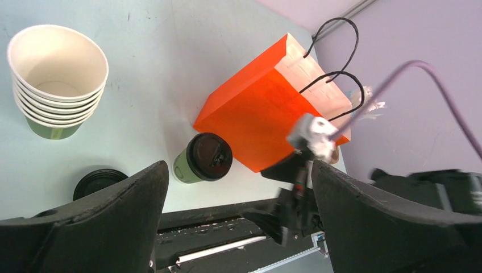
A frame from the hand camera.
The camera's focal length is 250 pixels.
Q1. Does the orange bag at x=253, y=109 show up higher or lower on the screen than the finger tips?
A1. higher

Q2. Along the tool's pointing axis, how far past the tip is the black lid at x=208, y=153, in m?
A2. 0.171

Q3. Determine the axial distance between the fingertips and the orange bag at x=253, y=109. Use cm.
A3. 24.7

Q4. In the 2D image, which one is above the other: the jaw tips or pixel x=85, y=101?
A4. pixel x=85, y=101

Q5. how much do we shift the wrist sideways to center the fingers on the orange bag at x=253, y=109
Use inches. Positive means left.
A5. -0.9

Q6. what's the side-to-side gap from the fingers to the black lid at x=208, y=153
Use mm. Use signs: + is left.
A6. 57

